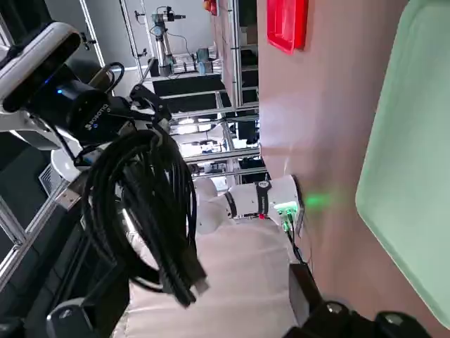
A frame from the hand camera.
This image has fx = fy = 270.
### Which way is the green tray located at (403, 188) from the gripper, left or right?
right

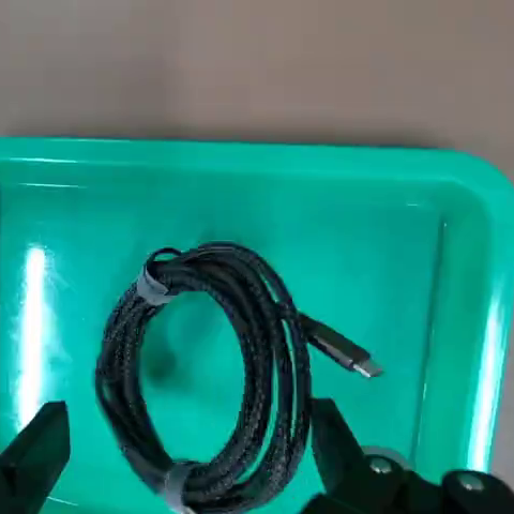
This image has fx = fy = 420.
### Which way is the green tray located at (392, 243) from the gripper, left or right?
right

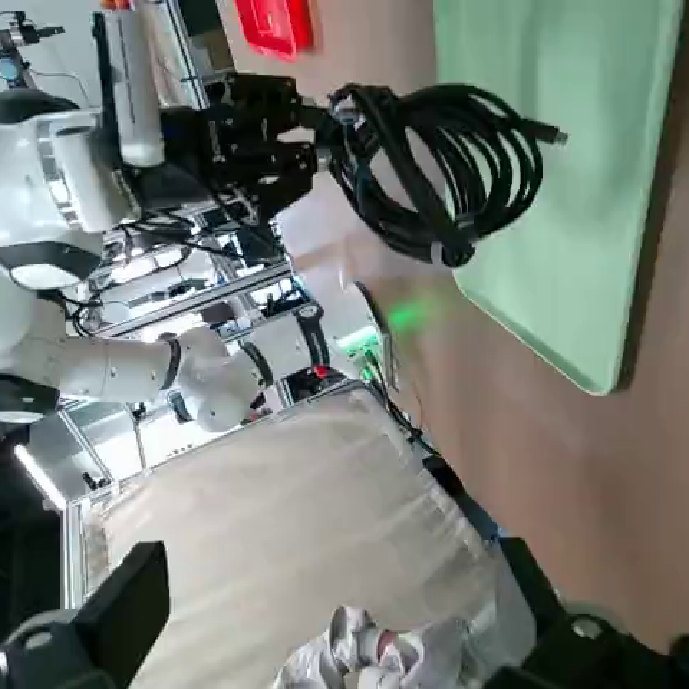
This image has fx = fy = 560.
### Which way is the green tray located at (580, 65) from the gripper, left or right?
right

